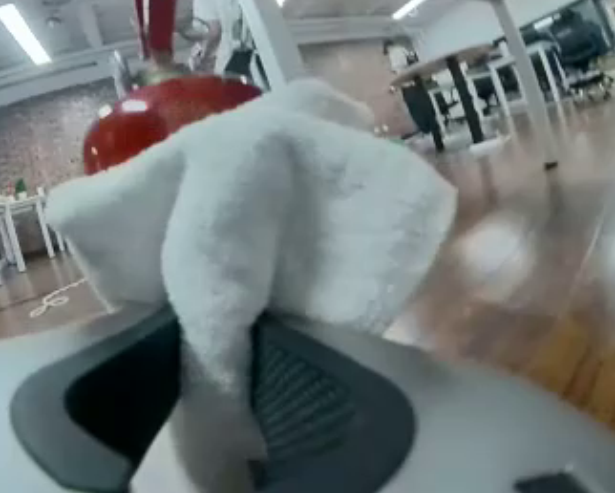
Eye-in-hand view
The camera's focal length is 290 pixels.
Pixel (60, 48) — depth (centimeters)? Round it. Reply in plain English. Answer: The distance from the camera to pixel (60, 48) is 230 cm.
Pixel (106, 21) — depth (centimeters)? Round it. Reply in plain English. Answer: The distance from the camera to pixel (106, 21) is 230 cm.
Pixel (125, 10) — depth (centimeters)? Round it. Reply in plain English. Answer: The distance from the camera to pixel (125, 10) is 227 cm.
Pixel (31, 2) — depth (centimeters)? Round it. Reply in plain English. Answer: The distance from the camera to pixel (31, 2) is 134 cm.
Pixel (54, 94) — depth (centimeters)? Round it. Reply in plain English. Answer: The distance from the camera to pixel (54, 94) is 255 cm.
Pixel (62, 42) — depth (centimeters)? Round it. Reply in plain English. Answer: The distance from the camera to pixel (62, 42) is 221 cm.
